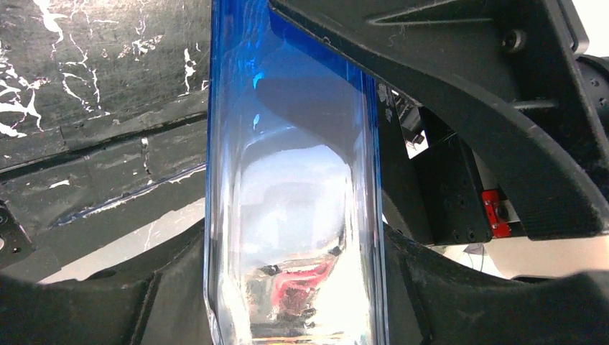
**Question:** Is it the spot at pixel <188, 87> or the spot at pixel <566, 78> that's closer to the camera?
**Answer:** the spot at pixel <566, 78>

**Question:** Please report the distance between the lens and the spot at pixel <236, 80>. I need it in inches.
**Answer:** ~4.1 inches

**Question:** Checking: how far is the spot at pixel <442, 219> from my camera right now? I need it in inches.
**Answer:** ~6.1 inches

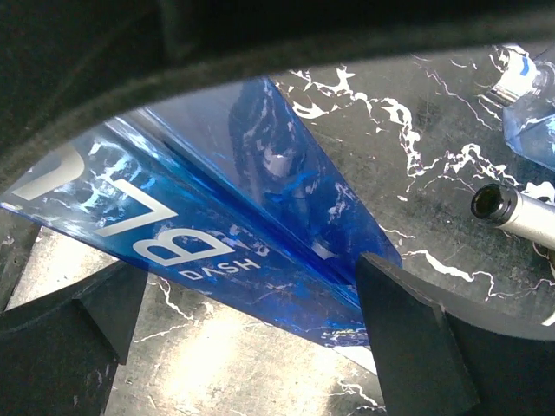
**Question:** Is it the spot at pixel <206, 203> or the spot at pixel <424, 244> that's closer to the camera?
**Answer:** the spot at pixel <206, 203>

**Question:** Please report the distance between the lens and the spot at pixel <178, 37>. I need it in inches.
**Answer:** ~1.3 inches

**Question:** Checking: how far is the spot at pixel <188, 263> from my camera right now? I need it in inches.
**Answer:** ~4.7 inches

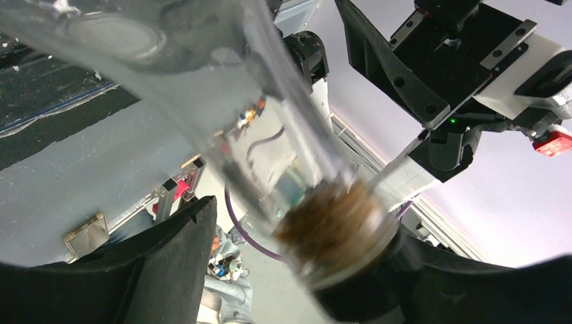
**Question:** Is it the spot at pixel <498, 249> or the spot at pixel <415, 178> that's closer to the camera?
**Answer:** the spot at pixel <415, 178>

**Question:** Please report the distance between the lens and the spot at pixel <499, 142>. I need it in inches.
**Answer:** ~25.0 inches

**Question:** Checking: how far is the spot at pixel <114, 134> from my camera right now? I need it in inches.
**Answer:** ~16.3 inches

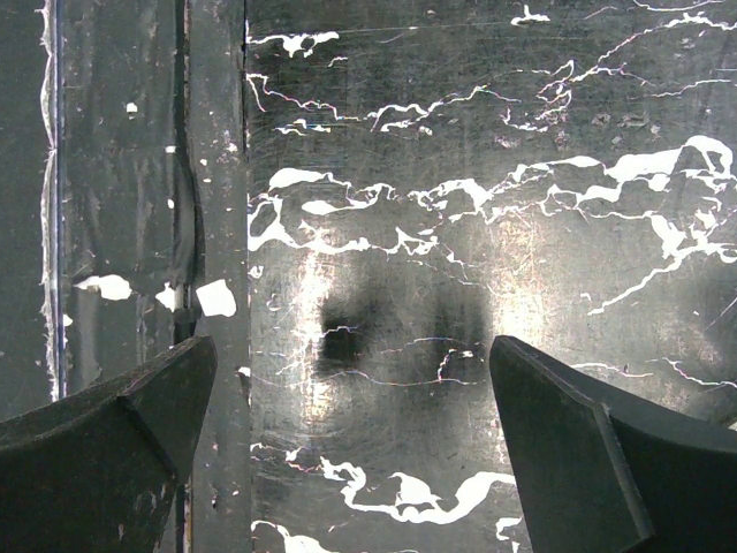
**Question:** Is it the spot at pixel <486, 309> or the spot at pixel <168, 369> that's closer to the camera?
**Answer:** the spot at pixel <168, 369>

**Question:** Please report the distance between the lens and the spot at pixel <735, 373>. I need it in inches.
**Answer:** ~8.5 inches

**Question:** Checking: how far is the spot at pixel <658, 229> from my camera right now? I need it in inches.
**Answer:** ~8.6 inches

